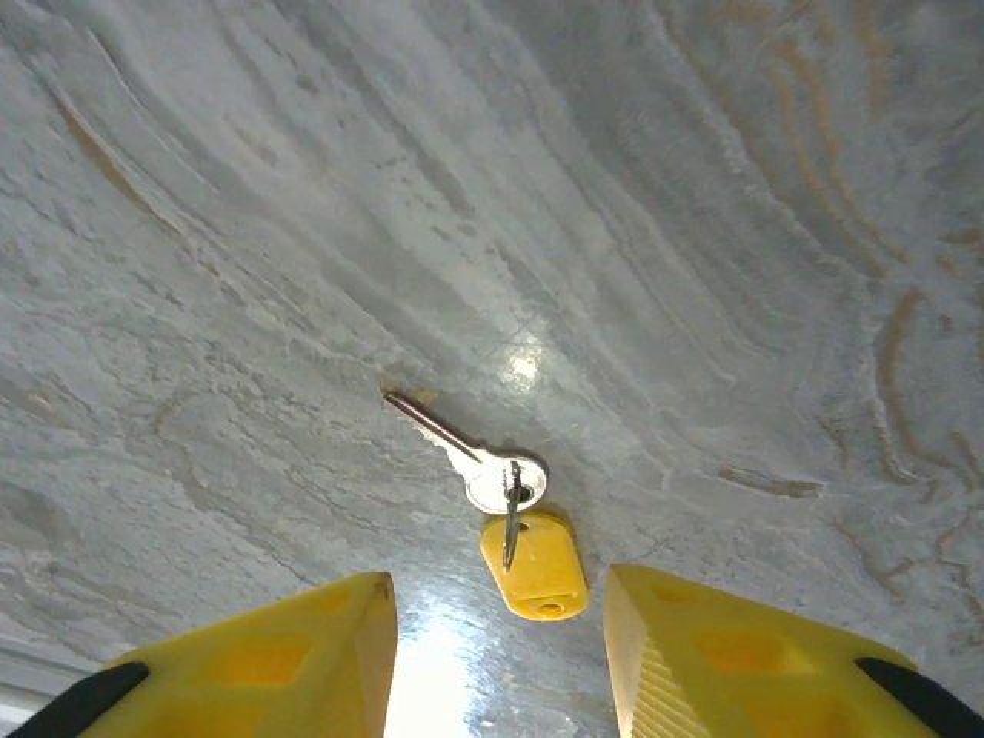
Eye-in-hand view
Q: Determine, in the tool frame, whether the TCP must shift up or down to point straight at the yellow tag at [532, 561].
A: Down
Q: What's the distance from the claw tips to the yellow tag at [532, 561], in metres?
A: Approximately 0.055m
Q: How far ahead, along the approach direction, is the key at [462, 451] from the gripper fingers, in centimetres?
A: Approximately 3.7cm
